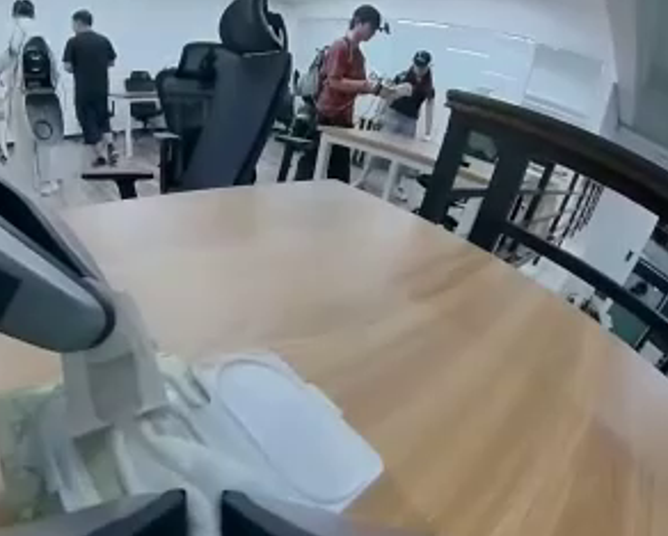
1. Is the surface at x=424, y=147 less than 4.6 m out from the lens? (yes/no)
yes
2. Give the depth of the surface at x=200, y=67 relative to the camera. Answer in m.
1.461 m
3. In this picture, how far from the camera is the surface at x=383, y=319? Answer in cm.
35.9 cm
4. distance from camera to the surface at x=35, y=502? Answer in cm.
7.1 cm
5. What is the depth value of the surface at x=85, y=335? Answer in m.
0.098 m
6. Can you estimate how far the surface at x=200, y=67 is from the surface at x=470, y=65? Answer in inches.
171.3 in
